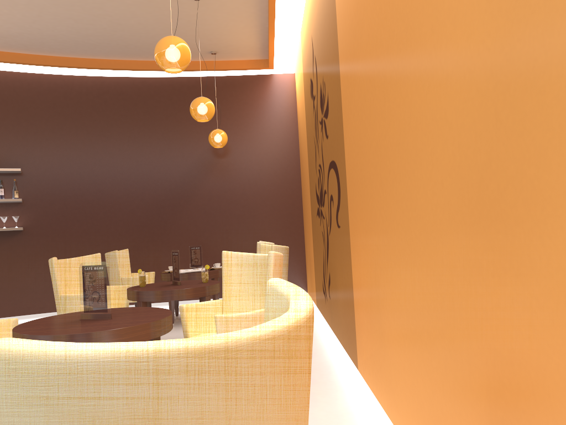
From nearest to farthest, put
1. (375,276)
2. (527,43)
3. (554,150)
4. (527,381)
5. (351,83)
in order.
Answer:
1. (554,150)
2. (527,43)
3. (527,381)
4. (375,276)
5. (351,83)

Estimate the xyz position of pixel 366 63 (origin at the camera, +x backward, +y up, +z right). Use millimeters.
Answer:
(-2719, 826, 461)

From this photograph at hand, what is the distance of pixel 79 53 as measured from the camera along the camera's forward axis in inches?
292

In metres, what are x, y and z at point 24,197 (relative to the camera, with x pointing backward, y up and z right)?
(-7.44, 0.23, -3.92)

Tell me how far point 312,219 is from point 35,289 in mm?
4371

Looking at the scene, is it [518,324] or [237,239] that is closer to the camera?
[518,324]

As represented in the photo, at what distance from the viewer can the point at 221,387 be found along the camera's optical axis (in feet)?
2.22

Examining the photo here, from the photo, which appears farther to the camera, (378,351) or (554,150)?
(378,351)

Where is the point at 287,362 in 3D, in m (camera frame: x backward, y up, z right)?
(-0.79, -0.24, 0.01)

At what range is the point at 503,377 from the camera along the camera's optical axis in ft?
4.18

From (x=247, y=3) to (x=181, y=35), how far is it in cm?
131

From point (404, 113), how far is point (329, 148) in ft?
8.01

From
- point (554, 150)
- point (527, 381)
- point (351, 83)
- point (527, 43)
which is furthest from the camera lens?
point (351, 83)

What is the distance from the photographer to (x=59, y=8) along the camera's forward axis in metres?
5.97

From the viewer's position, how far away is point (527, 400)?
1.16 meters

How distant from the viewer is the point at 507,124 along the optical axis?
119 centimetres

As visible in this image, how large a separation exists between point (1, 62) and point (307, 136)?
4.67 metres

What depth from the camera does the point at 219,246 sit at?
8108mm

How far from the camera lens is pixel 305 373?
871mm

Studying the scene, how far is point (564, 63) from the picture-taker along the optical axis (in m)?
0.95

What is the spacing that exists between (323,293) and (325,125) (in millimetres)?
2010

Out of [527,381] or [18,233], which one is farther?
[18,233]

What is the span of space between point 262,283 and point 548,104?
100 inches
